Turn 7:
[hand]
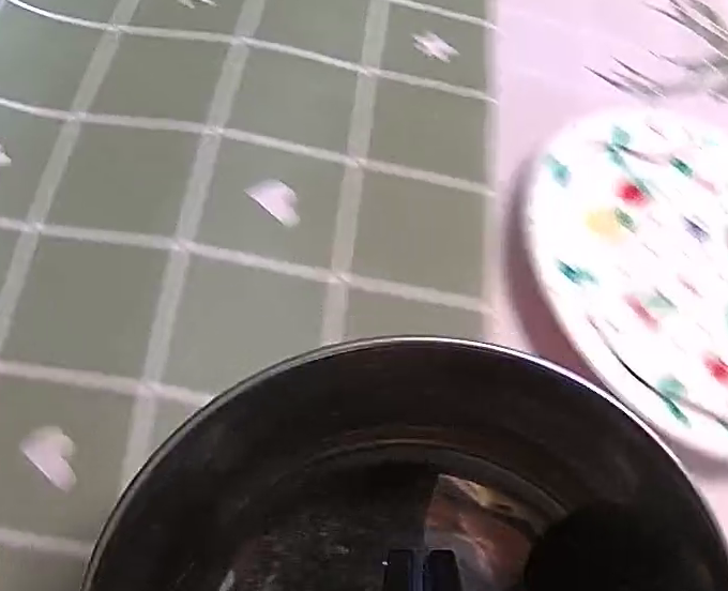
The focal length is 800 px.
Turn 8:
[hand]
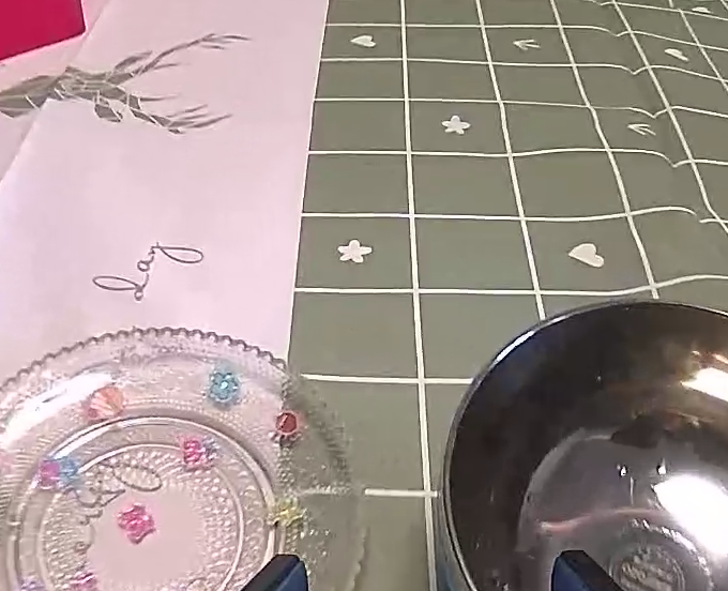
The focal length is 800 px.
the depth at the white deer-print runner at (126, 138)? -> about 40.3 cm
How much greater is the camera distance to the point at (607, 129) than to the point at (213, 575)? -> about 17.4 cm
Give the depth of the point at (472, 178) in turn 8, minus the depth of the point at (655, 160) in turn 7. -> 7.1 cm
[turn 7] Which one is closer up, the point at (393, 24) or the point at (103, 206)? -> the point at (103, 206)
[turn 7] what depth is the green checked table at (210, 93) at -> about 28.4 cm
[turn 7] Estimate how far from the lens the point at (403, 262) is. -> about 26.5 cm
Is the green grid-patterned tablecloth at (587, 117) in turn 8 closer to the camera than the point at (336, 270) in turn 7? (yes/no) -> no
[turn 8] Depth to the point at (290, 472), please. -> about 26.1 cm
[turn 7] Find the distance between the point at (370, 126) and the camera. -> about 29.1 cm
